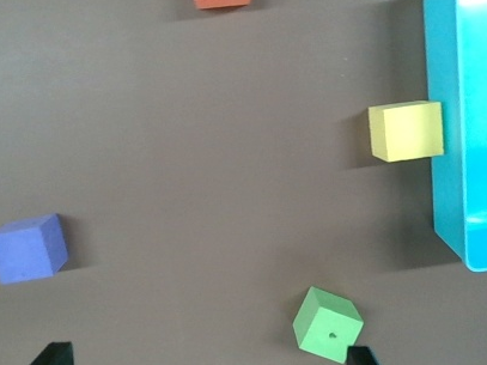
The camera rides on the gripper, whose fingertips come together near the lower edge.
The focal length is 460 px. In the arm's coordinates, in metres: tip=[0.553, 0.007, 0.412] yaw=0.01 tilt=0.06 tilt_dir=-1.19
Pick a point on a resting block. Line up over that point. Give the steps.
Resting block: at (28, 248)
Spot straight below the gripper: (224, 176)
Offset right in the picture ≈ -0.225 m
Offset up in the picture ≈ -0.069 m
Picture right, in the arm's axes = (cos(yaw), sin(yaw)) = (cos(0.01), sin(0.01)) = (1.000, 0.010)
Picture up, in the arm's axes = (-sin(yaw), cos(yaw)) = (-0.010, 1.000)
Move = offset right × picture right + offset up × picture up = -0.225 × (1.000, 0.010) + (-0.069) × (-0.010, 1.000) = (-0.224, -0.071) m
Target = tip + move = (0.553, 0.007) + (-0.224, -0.071) = (0.329, -0.064) m
Length of the move = √((-0.224)² + (-0.071)²) = 0.235 m
Lined up already (within 0.02 m)? 0.235 ≥ 0.02, so no
